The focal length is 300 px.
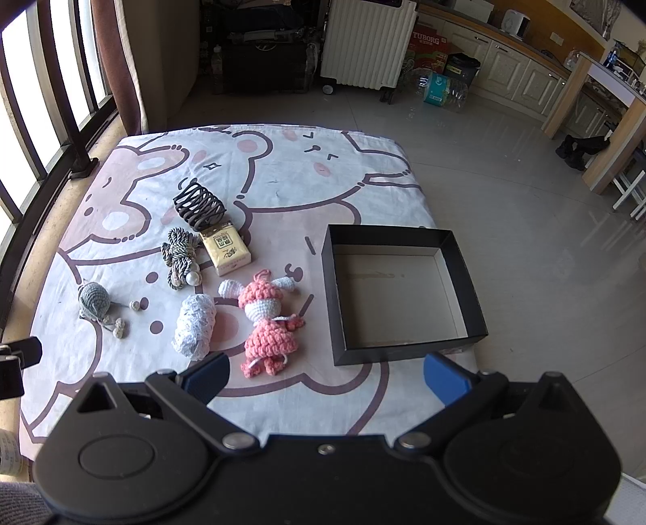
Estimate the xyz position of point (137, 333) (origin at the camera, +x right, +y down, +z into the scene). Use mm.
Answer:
(-267, 74, 356)

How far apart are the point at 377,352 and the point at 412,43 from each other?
5.232 ft

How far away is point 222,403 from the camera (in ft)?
1.084

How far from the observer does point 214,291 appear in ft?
1.329

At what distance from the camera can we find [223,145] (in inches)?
23.01

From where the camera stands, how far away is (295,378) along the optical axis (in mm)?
362

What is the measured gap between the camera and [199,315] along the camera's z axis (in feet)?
1.127

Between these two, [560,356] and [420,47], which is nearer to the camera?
[560,356]

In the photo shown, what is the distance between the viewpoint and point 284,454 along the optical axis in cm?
5.2

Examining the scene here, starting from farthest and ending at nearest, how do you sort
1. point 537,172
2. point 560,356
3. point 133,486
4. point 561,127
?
point 561,127
point 537,172
point 560,356
point 133,486

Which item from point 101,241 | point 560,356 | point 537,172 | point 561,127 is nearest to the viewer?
point 101,241

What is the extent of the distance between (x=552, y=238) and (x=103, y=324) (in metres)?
1.302

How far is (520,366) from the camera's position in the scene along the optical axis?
60.2 centimetres

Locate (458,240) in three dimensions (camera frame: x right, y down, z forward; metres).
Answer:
(0.364, -0.113, 0.782)

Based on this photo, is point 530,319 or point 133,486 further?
point 530,319

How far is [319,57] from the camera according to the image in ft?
3.439

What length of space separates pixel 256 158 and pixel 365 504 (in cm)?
62.8

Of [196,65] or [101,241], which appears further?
[196,65]

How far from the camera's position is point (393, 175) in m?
0.604

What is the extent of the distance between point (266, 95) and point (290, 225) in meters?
0.943

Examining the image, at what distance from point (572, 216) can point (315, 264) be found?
4.259ft

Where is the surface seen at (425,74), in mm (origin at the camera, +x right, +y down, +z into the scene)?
(493, -1050, 1217)

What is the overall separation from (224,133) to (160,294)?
41.7 cm
